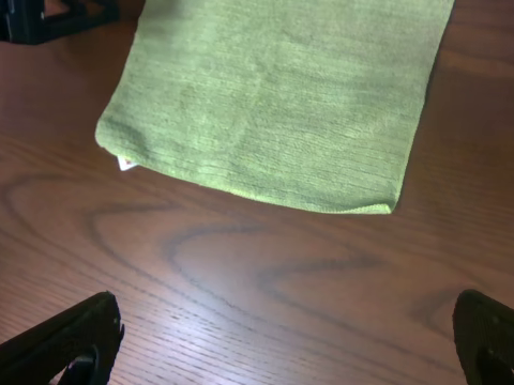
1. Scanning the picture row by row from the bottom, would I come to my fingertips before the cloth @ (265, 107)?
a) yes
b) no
a) yes
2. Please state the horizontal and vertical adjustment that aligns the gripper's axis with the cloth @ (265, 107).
1.8 cm left, 0.6 cm up.
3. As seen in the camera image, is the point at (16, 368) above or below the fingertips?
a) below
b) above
a) below
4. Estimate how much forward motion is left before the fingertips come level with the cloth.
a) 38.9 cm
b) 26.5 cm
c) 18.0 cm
b) 26.5 cm
